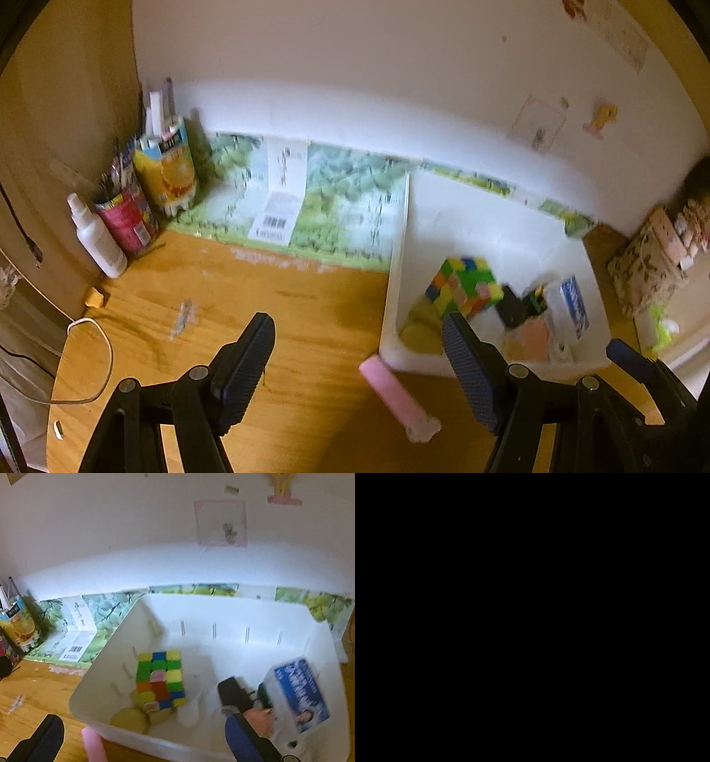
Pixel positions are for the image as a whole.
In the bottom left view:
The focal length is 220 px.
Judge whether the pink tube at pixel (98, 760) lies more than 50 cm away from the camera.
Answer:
Nope
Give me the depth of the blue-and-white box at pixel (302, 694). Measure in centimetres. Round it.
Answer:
Maybe 21 cm.
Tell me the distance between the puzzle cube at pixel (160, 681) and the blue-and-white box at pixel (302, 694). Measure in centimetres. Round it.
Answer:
It comes to 17 cm.
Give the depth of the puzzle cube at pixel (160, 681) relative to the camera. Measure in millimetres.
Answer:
The camera is 239 mm from the puzzle cube at pixel (160, 681).
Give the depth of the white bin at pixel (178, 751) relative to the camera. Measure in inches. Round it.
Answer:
The depth is 7 in.
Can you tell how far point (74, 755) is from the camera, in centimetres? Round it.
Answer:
Roughly 24 cm.
